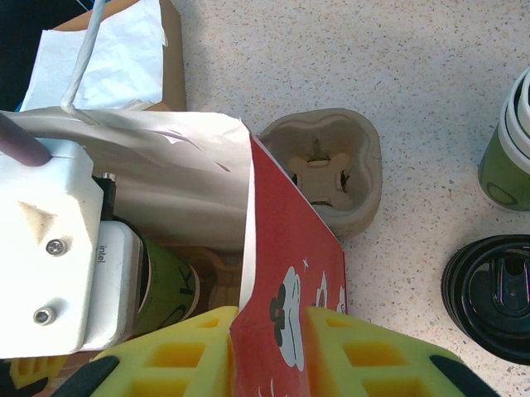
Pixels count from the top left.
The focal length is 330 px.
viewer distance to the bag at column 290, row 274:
11.3 centimeters
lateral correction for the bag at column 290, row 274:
right: 0.7 centimeters
